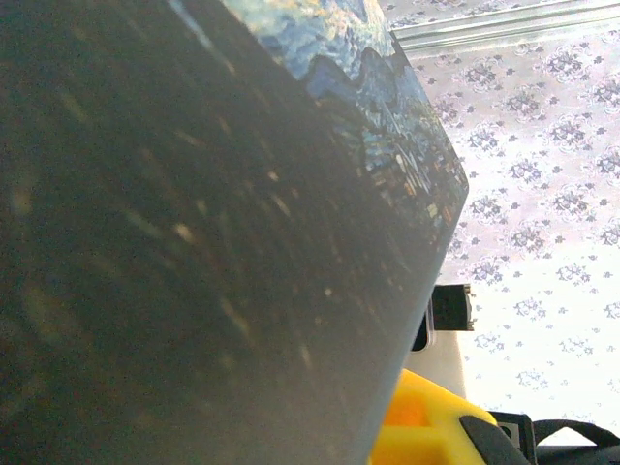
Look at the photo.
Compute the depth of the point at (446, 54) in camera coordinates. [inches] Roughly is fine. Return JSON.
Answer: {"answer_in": 27}
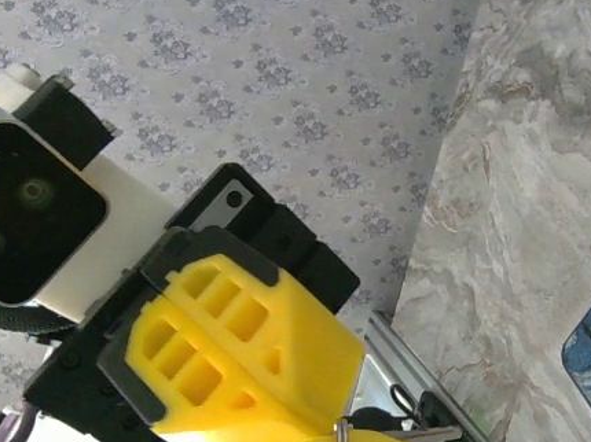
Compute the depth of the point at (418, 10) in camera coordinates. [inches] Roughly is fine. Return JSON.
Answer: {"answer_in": 29}
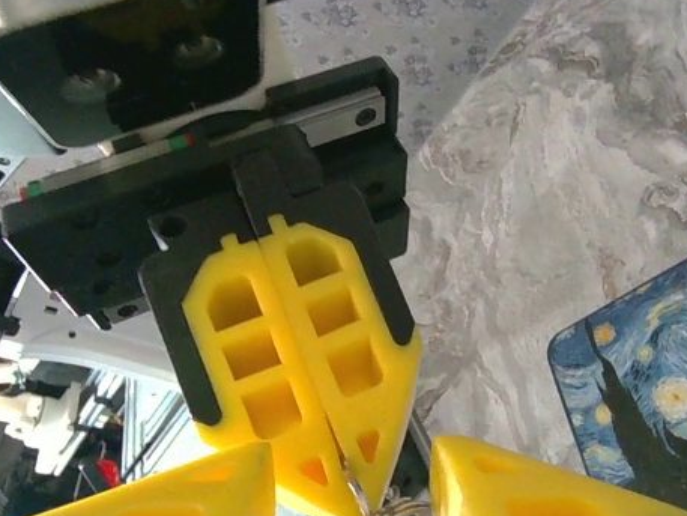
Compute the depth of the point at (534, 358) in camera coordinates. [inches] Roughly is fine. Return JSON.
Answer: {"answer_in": 18}
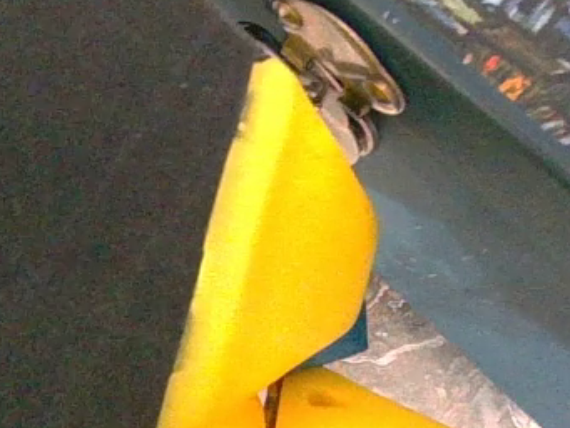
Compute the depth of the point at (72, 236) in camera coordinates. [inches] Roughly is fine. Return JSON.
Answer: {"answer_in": 2}
